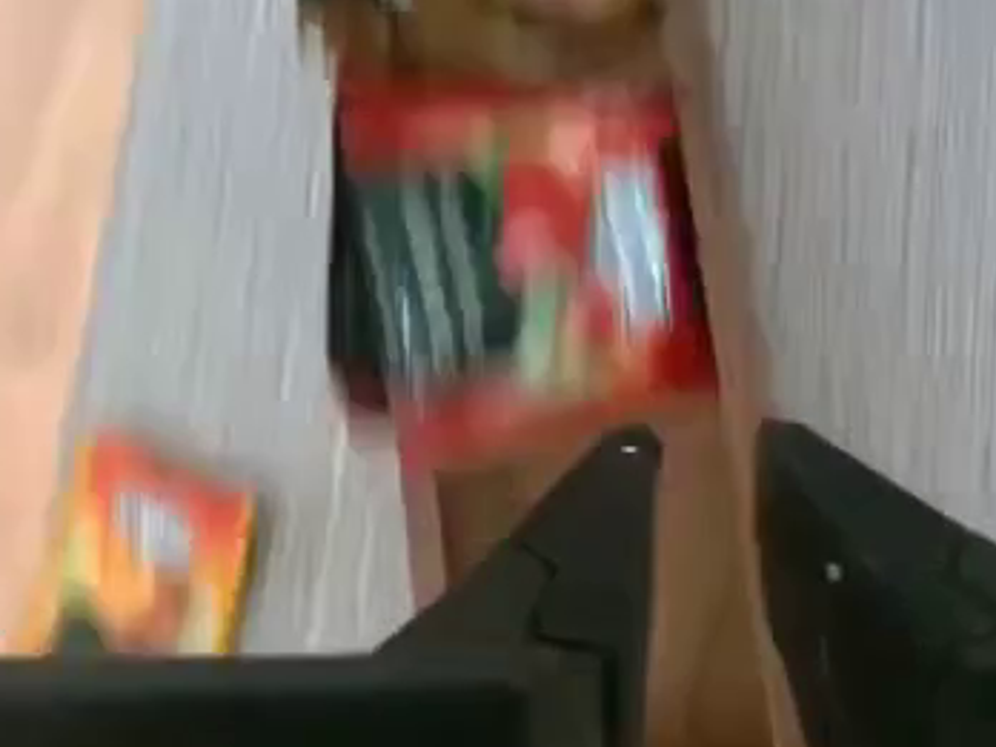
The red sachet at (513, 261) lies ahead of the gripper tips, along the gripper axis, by 74 millimetres.
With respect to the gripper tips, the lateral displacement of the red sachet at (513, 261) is 29 millimetres left.
